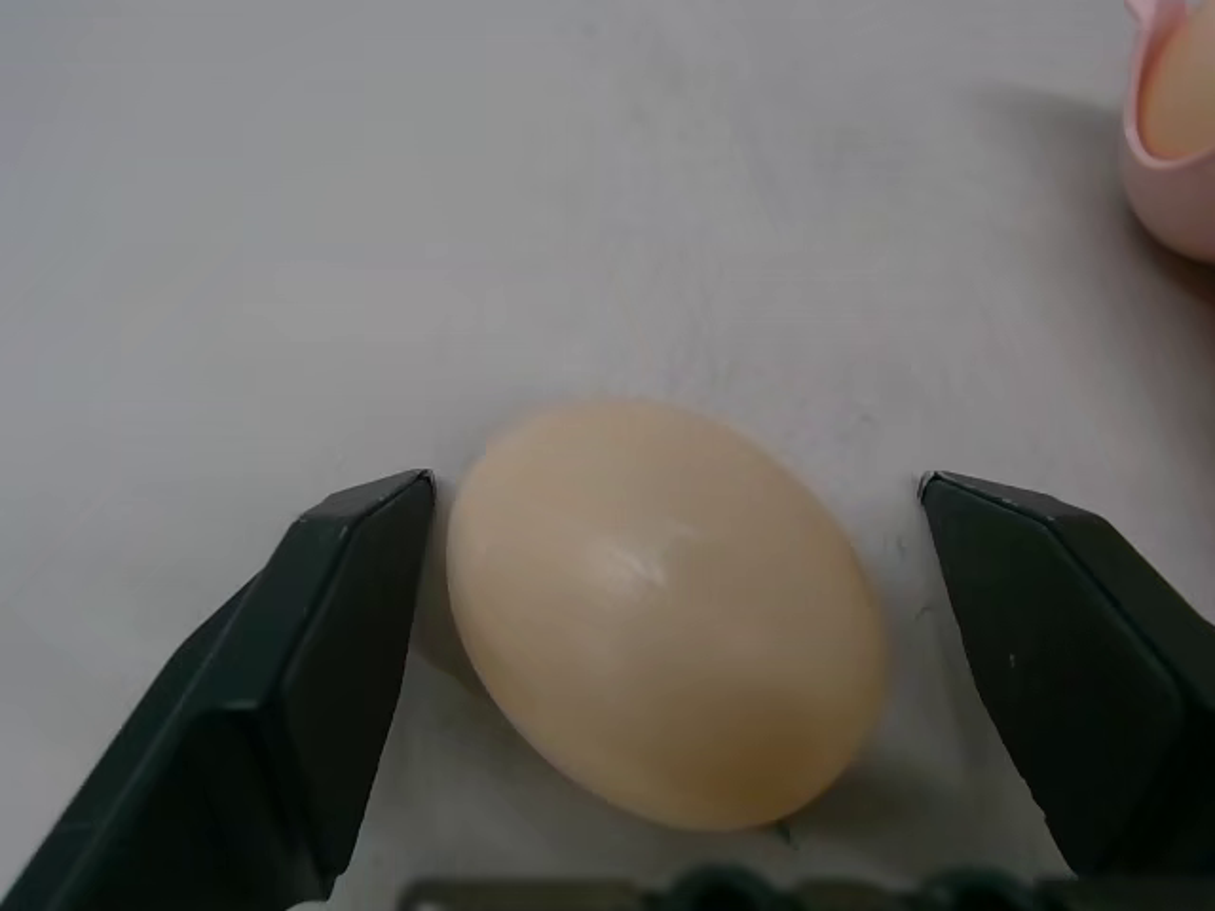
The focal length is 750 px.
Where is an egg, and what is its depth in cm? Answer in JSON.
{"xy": [665, 608], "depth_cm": 6.8}
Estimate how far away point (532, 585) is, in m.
0.07
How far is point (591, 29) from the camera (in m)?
0.14
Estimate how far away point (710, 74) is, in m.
0.14
